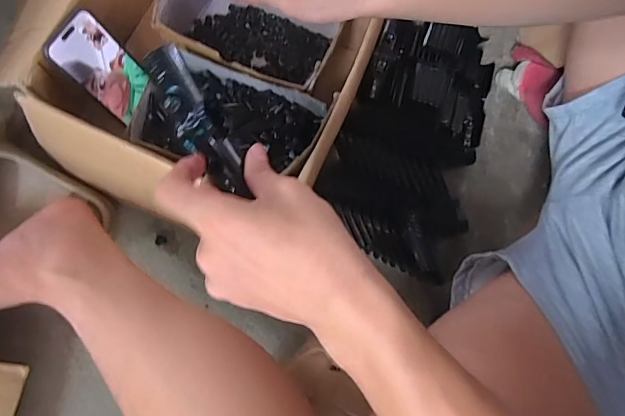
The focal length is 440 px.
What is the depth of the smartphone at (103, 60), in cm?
52.2
